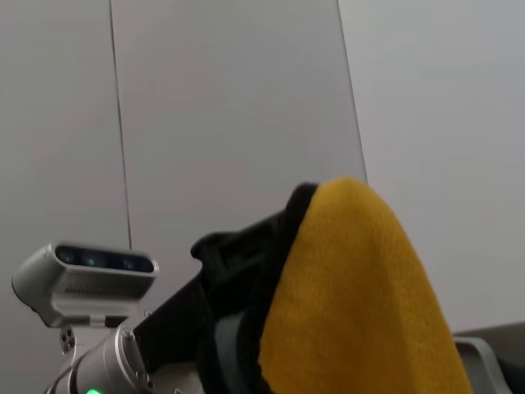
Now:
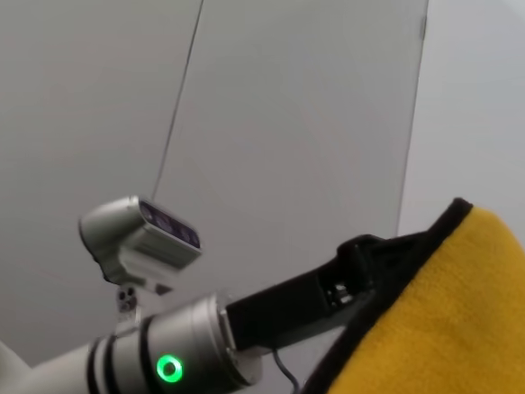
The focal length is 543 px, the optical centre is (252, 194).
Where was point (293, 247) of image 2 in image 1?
[268, 202]
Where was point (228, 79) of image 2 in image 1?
[156, 66]
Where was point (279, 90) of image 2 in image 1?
[208, 61]
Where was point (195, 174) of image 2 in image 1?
[155, 165]
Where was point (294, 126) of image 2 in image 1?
[234, 90]
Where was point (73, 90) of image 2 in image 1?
[13, 125]
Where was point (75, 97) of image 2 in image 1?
[17, 131]
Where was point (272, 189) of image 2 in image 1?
[232, 156]
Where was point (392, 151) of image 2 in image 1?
[333, 83]
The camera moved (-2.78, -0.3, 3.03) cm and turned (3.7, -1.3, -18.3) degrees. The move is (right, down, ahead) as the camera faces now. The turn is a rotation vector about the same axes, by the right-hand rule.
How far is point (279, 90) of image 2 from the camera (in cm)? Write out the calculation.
In image 1: (208, 61)
Lens distortion: small
Corrected for the turn = (208, 61) rotated by (-3.7, 1.3, 18.3) degrees = (259, 92)
Parallax in x = 259 - 279 = -20 px
Pixels from centre = 259 - 252 = 7 px
Depth = (focal length × move right - pixels from centre × move ahead) / parallax = (543 × (-2.78) - 7 × 3.03) / (-20) = (-1509.54 - 21.21) / (-20) = -1530.75 / (-20) = 76.5 cm
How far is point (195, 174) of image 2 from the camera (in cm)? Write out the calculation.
In image 1: (155, 165)
Lens distortion: small
Corrected for the turn = (155, 165) rotated by (-3.7, 1.3, 18.3) degrees = (176, 173)
Parallax in x = 176 - 195 = -19 px
Pixels from centre = 176 - 252 = -76 px
Depth = (focal length × move right - pixels from centre × move ahead) / parallax = (543 × (-2.78) - (-76) × 3.03) / (-19) = (-1509.54 - (-230.28)) / (-19) = -1279.26 / (-19) = 67.3 cm
